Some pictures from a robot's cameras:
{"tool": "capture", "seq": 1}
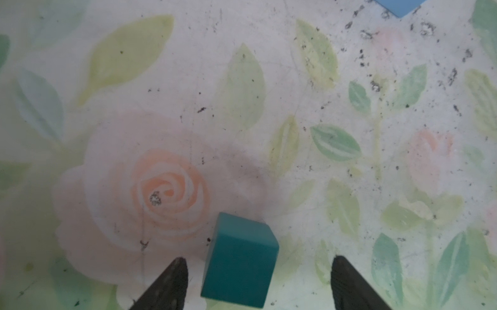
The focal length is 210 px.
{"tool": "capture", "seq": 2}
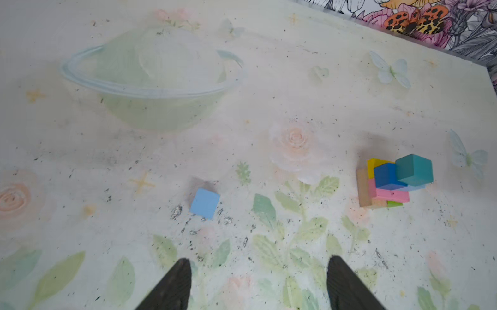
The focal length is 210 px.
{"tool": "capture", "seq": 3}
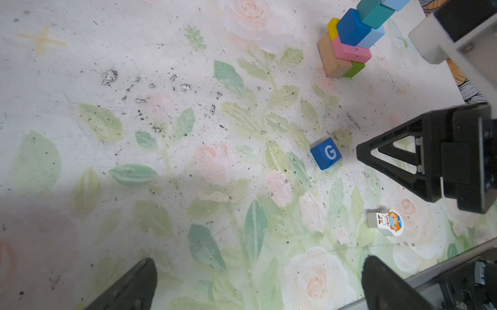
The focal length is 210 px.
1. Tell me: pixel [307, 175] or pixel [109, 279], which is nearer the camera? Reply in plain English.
Pretty sure it's pixel [109, 279].
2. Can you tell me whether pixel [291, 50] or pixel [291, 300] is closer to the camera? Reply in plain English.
I'd say pixel [291, 300].
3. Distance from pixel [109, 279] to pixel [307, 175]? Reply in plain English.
Around 8.4 inches.
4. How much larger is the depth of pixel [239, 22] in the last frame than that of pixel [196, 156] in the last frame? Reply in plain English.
Depth difference is 3.0 inches.
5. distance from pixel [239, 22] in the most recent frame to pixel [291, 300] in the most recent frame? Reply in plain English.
My estimate is 12.8 inches.
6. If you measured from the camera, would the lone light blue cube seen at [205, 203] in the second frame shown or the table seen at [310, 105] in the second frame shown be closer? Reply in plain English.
The closer one is the lone light blue cube.
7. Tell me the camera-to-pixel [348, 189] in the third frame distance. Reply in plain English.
Its depth is about 11.1 inches.
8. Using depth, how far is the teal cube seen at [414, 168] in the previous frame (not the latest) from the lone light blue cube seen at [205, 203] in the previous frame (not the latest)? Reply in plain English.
About 10.8 inches apart.
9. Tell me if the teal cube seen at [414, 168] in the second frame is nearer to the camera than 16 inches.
Yes.
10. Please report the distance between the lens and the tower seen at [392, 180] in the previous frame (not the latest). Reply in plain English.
The tower seen at [392, 180] in the previous frame (not the latest) sits about 11.4 inches away.
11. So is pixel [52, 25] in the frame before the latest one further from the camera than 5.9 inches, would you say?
Yes.
